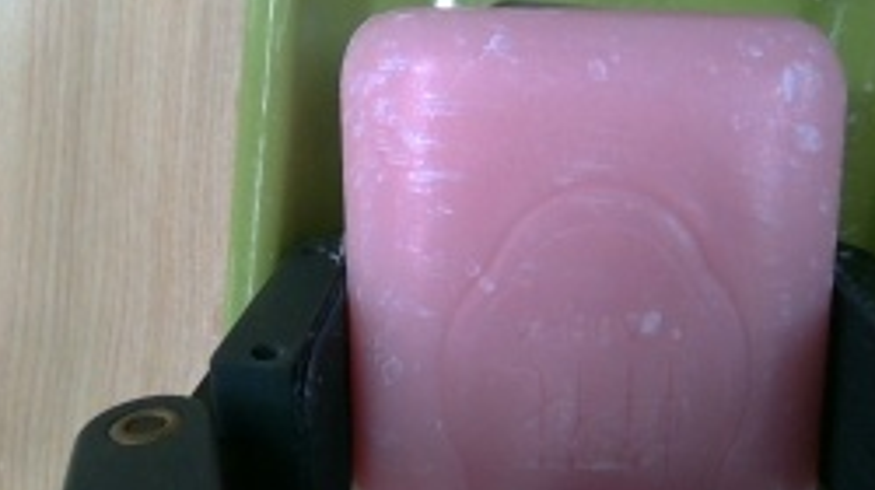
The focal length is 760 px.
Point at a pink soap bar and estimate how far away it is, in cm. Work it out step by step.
Location: (593, 152)
Opposite edges: (355, 350), (824, 350)
Apparent size = 824 − 355 = 469 px
Physical size ≈ 5.2 cm
Depth = focal length × physical size / apparent size = 760 × 5.2 / 469 = 8.4 cm
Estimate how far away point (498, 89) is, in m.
0.077
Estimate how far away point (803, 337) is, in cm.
8.3
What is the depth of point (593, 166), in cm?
7.7
